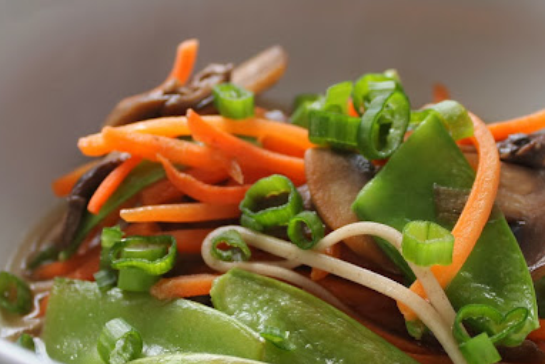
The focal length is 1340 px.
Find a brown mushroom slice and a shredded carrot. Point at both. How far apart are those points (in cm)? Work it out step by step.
Brown mushroom slice: at (531, 207), depth: about 23.9 cm
Shredded carrot: at (218, 122), depth: about 25.2 cm
Difference across the image: about 5.8 cm
Depth difference = 25.2 - 23.9 = 1.3 cm
Distance = sqrt(difference across the image^2 + depth difference^2) = sqrt(5.8^2 + 1.3^2) = 5.9 cm
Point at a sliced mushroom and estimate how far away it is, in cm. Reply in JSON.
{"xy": [200, 89], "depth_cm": 26.3}
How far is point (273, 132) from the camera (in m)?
0.252
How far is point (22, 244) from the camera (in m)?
0.274
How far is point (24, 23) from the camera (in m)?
0.271
